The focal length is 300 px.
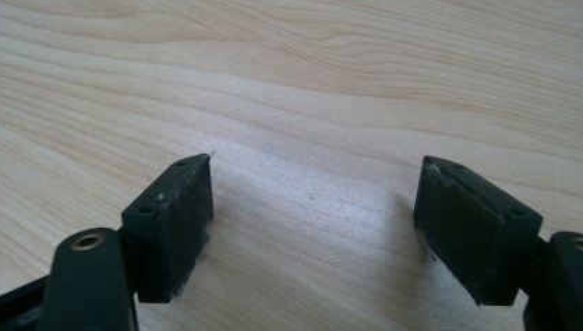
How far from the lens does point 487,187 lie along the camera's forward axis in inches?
2.75

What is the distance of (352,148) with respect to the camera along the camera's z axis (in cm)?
11.7

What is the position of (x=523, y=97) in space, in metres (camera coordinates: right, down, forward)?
(0.100, -0.029, 0.130)

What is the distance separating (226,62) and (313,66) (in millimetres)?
40

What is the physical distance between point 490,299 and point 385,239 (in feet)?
0.123

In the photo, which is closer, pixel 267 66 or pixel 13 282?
pixel 13 282

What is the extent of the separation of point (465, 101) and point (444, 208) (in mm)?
72

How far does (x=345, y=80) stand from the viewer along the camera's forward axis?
0.134 metres

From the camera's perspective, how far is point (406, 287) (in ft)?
0.309

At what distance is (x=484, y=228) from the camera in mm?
64

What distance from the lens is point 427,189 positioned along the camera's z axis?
0.279ft

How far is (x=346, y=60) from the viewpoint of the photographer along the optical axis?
139mm

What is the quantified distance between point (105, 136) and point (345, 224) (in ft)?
0.323

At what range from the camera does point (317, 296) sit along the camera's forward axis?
93mm

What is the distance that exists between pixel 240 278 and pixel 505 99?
0.130m

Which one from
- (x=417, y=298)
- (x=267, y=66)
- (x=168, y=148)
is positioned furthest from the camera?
(x=267, y=66)

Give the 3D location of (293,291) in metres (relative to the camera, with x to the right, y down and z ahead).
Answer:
(0.001, 0.039, 0.093)

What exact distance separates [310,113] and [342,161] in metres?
0.025

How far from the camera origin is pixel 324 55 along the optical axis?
141 mm

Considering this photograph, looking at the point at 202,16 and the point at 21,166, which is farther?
the point at 202,16

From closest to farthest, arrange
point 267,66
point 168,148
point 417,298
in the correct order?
point 417,298 < point 168,148 < point 267,66

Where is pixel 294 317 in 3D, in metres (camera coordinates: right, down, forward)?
(0.001, 0.045, 0.090)
